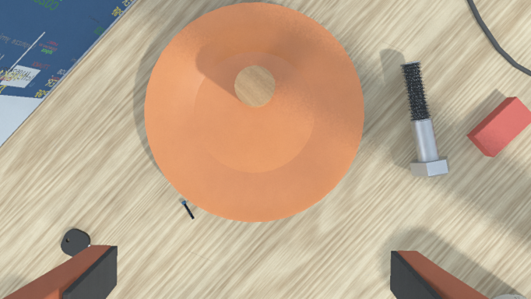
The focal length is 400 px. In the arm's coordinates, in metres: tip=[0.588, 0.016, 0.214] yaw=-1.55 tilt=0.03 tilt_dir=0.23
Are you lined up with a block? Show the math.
Block: at (501, 126)
Where the gripper would land: (257, 179)
Offset right in the image ≈ 0.227 m
Offset up in the image ≈ 0.054 m
Image right, in the arm's axes = (cos(yaw), sin(yaw)) = (cos(-1.55), sin(-1.55)) = (0.021, -1.000)
Image up, in the arm's axes = (-sin(yaw), cos(yaw)) = (1.000, 0.021)
Move = offset right × image right + offset up × image up = 0.227 × (0.021, -1.000) + 0.054 × (1.000, 0.021) = (0.059, -0.226) m
Goal = tip + move = (0.588, 0.016) + (0.059, -0.226) = (0.647, -0.210) m
Length of the move = √(0.059² + (-0.226)²) = 0.234 m
Lined up (within 0.02 m)? 0.234 ≥ 0.02, so no
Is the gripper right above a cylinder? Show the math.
Cylinder: at (254, 86)
Where the gripper would land: (257, 179)
Offset right in the image ≈ -0.002 m
Offset up in the image ≈ 0.085 m
Image right, in the arm's axes = (cos(yaw), sin(yaw)) = (cos(-1.55), sin(-1.55)) = (0.021, -1.000)
Image up, in the arm's axes = (-sin(yaw), cos(yaw)) = (1.000, 0.021)
Move = offset right × image right + offset up × image up = -0.002 × (0.021, -1.000) + 0.085 × (1.000, 0.021) = (0.085, 0.004) m
Goal = tip + move = (0.588, 0.016) + (0.085, 0.004) = (0.673, 0.020) m
Length of the move = √(0.085² + 0.004²) = 0.085 m
Lined up (within 0.02 m)? 0.085 ≥ 0.02, so no
